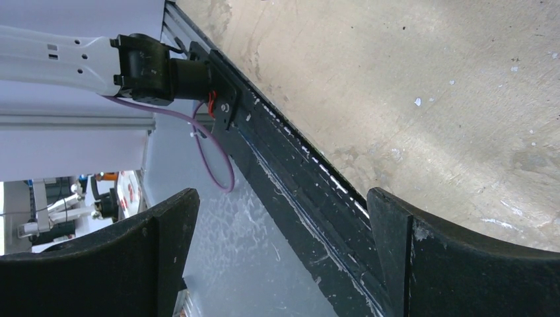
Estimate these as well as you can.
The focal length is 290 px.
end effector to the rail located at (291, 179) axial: 12 cm
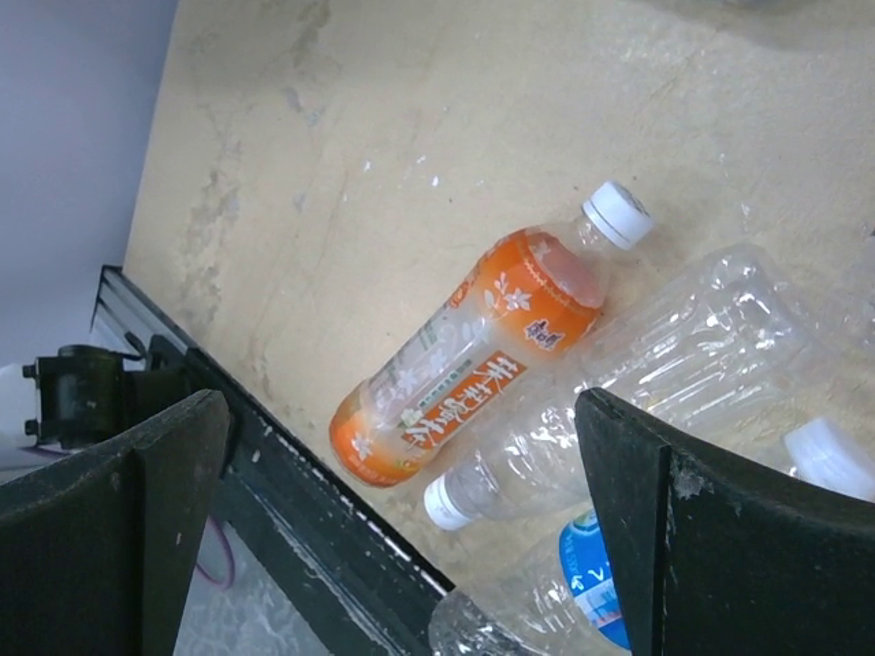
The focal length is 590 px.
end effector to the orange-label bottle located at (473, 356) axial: 10 cm
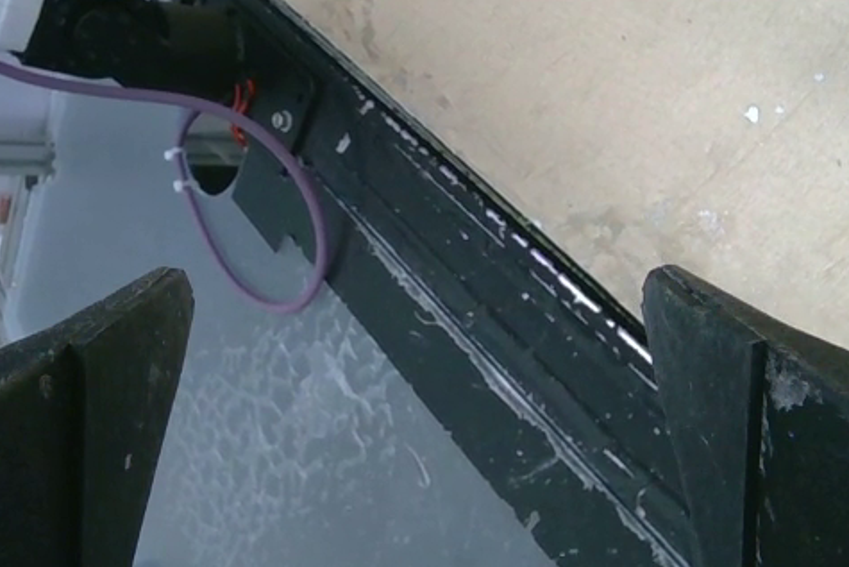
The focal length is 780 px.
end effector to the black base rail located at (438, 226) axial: 16 cm
